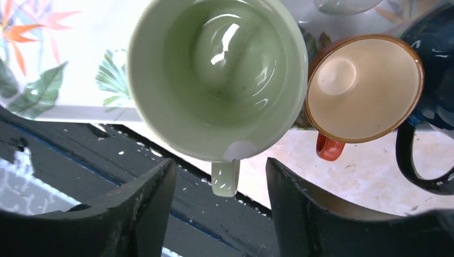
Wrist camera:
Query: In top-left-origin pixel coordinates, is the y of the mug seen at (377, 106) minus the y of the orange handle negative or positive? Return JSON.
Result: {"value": "negative"}
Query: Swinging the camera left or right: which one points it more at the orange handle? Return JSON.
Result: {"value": "right"}
